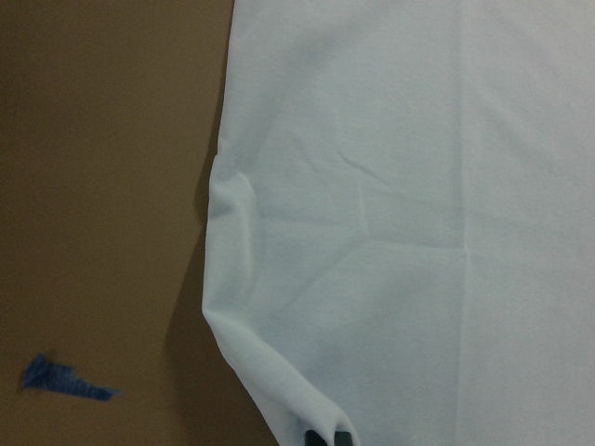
camera distance: the spot at pixel [213, 237] less than the spot at pixel [337, 88]? Answer in JSON. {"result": true}
Between the spot at pixel [44, 431] and the spot at pixel [477, 351], which is at greater depth? Answer in JSON. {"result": "spot at pixel [477, 351]"}
The spot at pixel [213, 237] from the spot at pixel [477, 351], distance, in centimeters? Answer in JSON. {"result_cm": 14.6}
What's the 3D distance the spot at pixel [69, 407] to the spot at pixel [535, 41], in centimeters? Answer in JSON. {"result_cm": 33.2}
closer one? the spot at pixel [535, 41] / the spot at pixel [465, 397]
Answer in JSON. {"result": "spot at pixel [465, 397]"}
